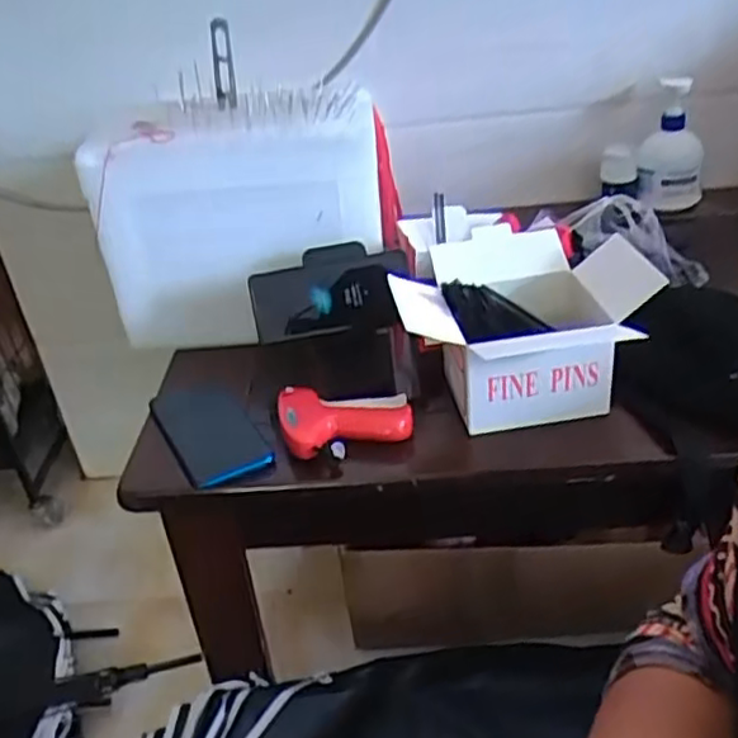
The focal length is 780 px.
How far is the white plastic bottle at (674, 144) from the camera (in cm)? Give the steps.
Endpoints: (670, 77), (670, 213)
Actual size ≈ 16.7 cm
Apparent size = 213 − 77 = 136 px
Distance = focal length × actual size / apparent size = 780 × 16.7 / 136 = 95.8 cm
